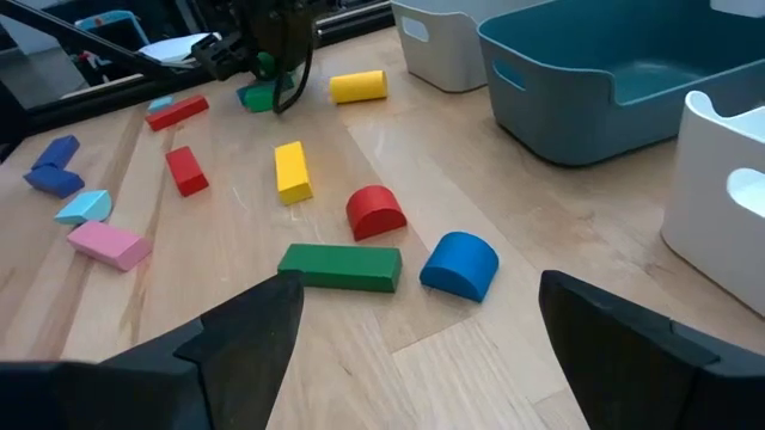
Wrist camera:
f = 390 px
Along its longest axis, how long is the green bar?
Answer:
7.6 cm
The green bar width?
Answer:
2.6 cm
please estimate depth for the green bar
Answer:
23.0 cm
the blue half-round block, width
Answer:
3.6 cm
what is distance between the green bar at (341, 265) and the blue half-round block at (460, 265)
Answer:
7.1 cm
